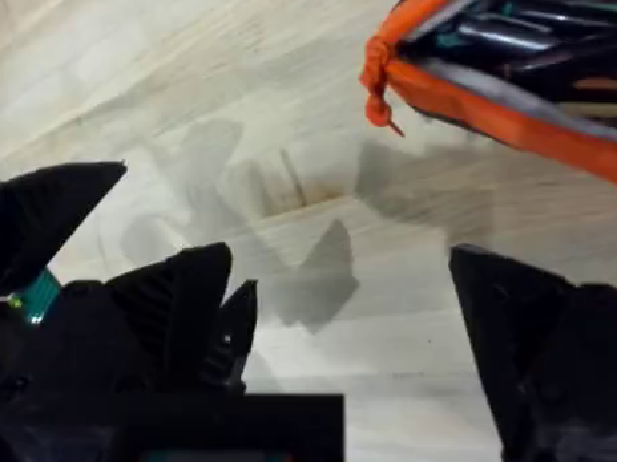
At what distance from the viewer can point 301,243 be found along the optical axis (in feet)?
1.22

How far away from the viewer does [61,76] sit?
0.46m

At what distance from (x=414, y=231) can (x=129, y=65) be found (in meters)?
0.27

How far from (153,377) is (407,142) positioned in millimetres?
230

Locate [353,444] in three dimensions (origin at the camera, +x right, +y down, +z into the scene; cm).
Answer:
(3.7, 17.7, 40.5)

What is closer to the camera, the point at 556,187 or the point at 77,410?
the point at 77,410

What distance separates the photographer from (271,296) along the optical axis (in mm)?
403

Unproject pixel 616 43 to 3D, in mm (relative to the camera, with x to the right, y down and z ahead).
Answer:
(130, -79, 196)

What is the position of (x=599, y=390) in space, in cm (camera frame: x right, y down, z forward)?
(6.3, 3.5, 10.3)

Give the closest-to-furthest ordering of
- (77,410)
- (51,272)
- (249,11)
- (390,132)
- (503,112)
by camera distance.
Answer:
(77,410) → (503,112) → (390,132) → (249,11) → (51,272)

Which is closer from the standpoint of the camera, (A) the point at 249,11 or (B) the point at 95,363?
(B) the point at 95,363

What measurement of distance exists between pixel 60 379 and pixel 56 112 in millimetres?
431

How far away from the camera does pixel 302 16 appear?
315 mm

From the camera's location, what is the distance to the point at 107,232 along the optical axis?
493 millimetres

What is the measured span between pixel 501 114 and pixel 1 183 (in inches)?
9.95

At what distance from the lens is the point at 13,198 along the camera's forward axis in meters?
0.27

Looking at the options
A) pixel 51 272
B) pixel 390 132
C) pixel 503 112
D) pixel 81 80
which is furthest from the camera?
pixel 51 272

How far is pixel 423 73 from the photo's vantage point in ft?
0.66

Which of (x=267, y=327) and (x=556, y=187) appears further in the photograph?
(x=267, y=327)

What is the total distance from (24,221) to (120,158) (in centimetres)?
19.3

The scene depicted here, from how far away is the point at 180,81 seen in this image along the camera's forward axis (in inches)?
15.16

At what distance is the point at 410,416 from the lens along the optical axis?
1.202 feet

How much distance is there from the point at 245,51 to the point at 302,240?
143 millimetres
